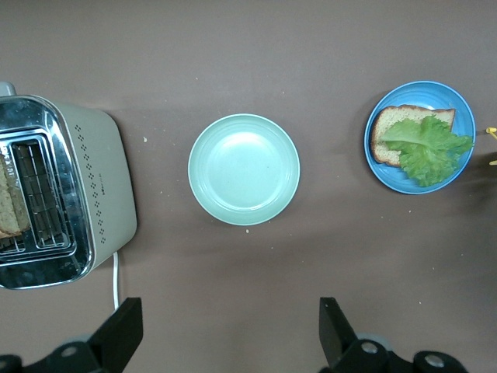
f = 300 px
Question: Determine the axial distance between the fingertips and the toaster seen at (63,151).
Answer: about 21.5 centimetres

Question: Sideways distance, fingertips to the toaster seen at (63,151)?
Answer: 22.4 centimetres to the left

